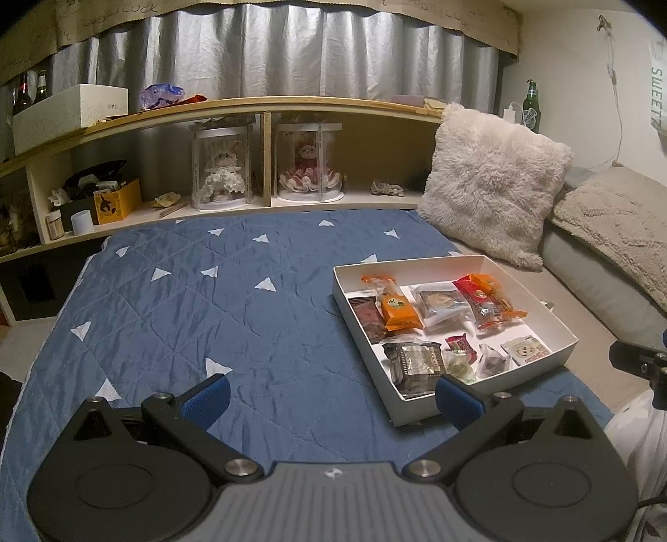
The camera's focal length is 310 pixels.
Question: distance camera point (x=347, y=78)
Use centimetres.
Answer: 86.1 cm

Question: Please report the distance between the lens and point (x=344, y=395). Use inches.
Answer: 13.9 in

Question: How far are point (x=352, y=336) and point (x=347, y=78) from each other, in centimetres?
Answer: 92.1 cm

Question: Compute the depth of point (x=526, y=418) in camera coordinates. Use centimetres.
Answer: 8.0 cm

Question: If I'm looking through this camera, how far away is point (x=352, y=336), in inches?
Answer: 17.4 in

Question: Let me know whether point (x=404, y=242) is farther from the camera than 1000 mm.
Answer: Nope

